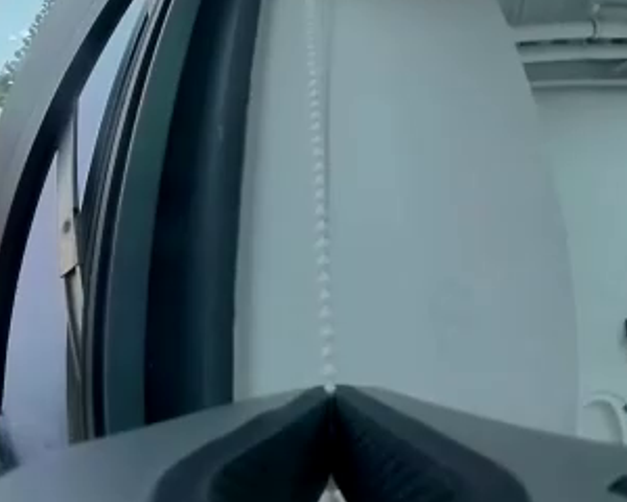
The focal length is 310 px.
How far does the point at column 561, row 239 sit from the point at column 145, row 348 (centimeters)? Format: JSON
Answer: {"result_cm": 27.2}
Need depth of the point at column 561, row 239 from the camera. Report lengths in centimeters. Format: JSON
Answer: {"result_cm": 16.1}
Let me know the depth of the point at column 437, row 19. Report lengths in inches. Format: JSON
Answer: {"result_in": 8.4}
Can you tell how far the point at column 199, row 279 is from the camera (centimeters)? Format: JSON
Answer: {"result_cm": 20.8}
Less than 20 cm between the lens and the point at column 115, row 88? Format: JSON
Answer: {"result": false}
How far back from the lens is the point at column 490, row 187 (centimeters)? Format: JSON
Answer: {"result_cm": 18.2}
